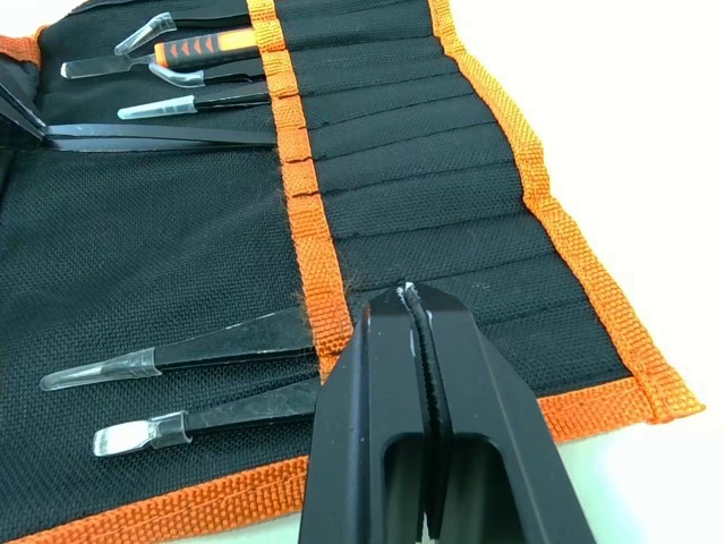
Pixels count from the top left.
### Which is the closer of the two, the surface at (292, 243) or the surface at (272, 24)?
surface at (292, 243)

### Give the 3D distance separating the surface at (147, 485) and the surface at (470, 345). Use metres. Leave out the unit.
0.070

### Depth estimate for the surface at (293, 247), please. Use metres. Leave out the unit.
0.116

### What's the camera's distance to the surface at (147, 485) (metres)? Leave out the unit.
0.087

